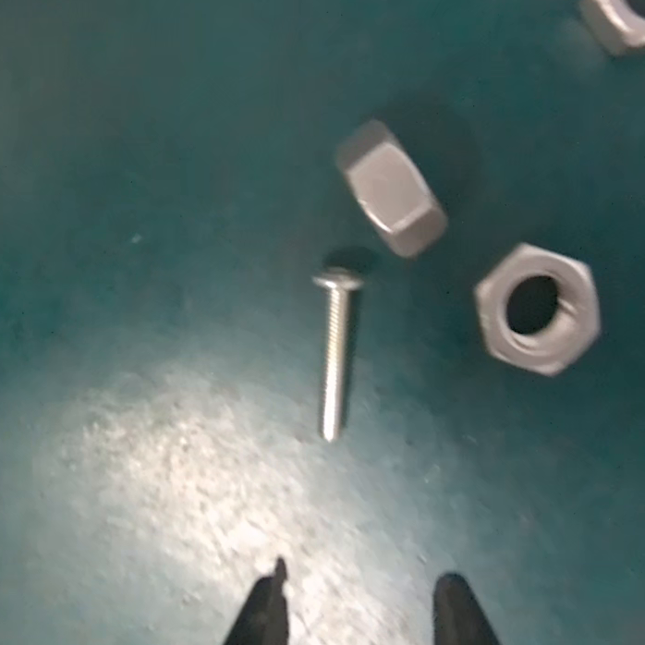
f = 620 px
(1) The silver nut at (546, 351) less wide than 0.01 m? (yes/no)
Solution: no
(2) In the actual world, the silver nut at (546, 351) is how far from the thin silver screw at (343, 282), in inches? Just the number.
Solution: 1.8
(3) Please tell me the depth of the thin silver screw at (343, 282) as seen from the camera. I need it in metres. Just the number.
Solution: 0.141
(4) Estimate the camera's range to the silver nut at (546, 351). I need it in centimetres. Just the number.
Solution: 13.1
